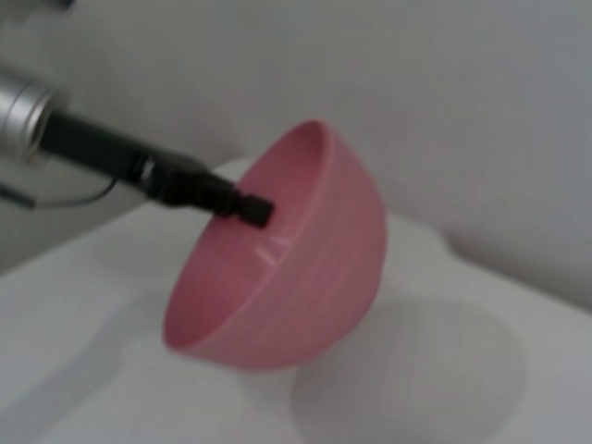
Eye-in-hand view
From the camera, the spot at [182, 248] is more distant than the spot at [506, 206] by 18.7 cm.
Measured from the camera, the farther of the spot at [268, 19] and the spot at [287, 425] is the spot at [268, 19].
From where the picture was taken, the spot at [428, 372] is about 38.0 cm away.
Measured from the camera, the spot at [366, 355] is 40.5 cm away.
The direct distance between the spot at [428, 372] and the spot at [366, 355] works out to 4.6 cm.
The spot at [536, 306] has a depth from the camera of 41.2 cm.
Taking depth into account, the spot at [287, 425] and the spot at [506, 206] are 23.7 cm apart.
